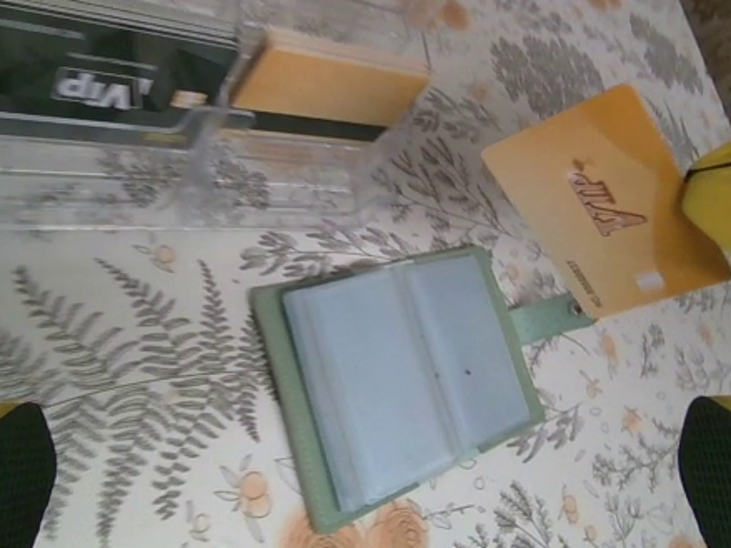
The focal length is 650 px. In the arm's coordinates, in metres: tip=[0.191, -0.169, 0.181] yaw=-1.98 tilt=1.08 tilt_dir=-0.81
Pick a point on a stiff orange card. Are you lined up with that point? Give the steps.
Stiff orange card: at (605, 200)
Spot straight below the gripper: (61, 493)
Error right in the image ≈ 0.124 m
Error up in the image ≈ 0.086 m
Image right, in the arm's axes = (cos(yaw), sin(yaw)) = (cos(-1.98), sin(-1.98)) = (-0.398, -0.917)
Image up, in the arm's axes = (-sin(yaw), cos(yaw)) = (0.917, -0.398)
Move = error right * image right + error up * image up = 0.124 * (-0.398, -0.917) + 0.086 * (0.917, -0.398) = (0.030, -0.148) m
New position = tip + move = (0.191, -0.169) + (0.030, -0.148) = (0.221, -0.317) m
Length of the move = sqrt(0.030^2 + (-0.148)^2) = 0.151 m
Lined up (within 0.02 m)? 0.151 >= 0.02, so no
